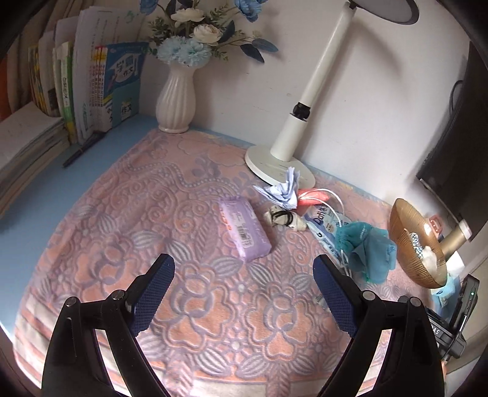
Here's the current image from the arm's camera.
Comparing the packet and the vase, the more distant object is the vase.
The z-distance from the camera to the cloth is 171 millimetres.
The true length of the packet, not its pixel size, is 83 millimetres.
